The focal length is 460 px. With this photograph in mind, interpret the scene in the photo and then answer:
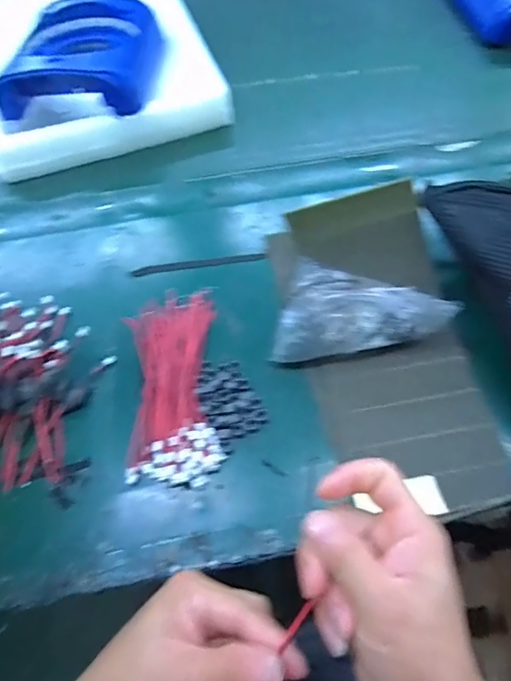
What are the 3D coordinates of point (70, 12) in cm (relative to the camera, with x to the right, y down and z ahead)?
(-23.2, -41.2, 56.7)

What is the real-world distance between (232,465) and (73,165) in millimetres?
398

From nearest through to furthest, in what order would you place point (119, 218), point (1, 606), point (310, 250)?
1. point (1, 606)
2. point (310, 250)
3. point (119, 218)

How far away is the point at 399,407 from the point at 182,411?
6.94 inches

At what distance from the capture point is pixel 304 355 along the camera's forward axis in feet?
1.27

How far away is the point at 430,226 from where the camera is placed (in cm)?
39.5

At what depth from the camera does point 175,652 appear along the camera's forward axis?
239 mm

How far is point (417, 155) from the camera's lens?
1.692 feet

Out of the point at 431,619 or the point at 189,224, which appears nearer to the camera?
the point at 431,619

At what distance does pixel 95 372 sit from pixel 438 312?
11.65 inches

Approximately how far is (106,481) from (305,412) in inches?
6.47

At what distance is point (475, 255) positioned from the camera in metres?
0.38

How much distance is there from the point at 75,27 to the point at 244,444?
0.56m

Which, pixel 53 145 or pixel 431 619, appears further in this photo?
pixel 53 145

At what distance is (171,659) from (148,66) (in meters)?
0.62

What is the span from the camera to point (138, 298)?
44.0 centimetres

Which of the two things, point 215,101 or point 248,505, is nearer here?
point 248,505

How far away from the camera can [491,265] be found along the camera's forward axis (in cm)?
37.9

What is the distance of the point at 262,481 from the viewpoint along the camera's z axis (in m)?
0.36

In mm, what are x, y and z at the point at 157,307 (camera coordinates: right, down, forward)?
(-91, -32, 432)

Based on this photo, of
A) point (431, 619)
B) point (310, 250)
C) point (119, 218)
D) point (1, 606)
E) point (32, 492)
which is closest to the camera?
point (431, 619)

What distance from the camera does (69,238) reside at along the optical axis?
1.588 feet

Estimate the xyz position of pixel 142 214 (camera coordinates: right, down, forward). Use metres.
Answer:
(-0.123, -0.139, 0.502)
